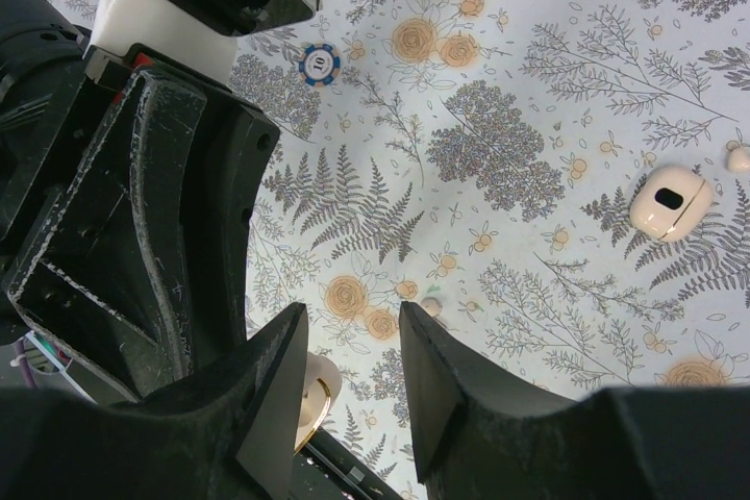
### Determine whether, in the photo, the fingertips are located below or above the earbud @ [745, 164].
Below.

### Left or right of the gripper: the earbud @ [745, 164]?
Right.

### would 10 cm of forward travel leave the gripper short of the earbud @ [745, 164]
Yes.

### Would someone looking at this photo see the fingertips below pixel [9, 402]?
No.

